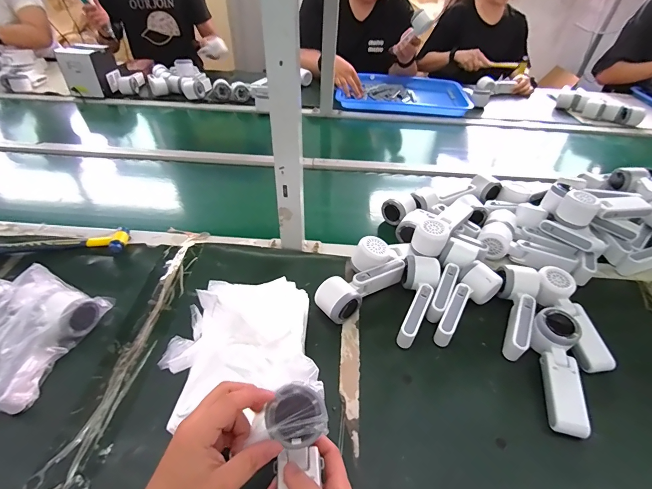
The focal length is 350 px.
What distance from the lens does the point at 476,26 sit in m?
1.52

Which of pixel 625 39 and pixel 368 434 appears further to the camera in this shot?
pixel 625 39

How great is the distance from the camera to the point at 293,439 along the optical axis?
1.061 ft

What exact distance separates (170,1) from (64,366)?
5.107 ft

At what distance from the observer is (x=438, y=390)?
1.560ft

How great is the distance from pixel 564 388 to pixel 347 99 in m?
1.07

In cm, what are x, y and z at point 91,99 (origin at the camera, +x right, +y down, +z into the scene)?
(-82.0, -50.7, 121.3)

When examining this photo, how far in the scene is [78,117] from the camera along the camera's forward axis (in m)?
1.26

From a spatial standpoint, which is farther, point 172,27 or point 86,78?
point 172,27

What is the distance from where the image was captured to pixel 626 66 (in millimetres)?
1428

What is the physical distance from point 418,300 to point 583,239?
0.33 m

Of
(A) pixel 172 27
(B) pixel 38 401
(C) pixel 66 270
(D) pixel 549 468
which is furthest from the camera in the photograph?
(A) pixel 172 27

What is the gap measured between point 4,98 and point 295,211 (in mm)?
1321

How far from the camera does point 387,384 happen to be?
48.1 cm

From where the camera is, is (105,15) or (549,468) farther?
(105,15)

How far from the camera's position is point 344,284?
1.761 ft

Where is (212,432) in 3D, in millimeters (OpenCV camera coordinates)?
(-94, 156, 289)

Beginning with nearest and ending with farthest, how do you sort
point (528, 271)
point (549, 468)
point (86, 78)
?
point (549, 468)
point (528, 271)
point (86, 78)

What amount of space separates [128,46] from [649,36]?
214.7cm

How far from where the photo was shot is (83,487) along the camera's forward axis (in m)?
0.38

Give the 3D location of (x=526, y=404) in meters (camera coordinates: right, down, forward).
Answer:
(0.271, 0.216, 0.469)

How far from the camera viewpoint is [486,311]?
578mm

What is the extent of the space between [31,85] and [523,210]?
1.65m
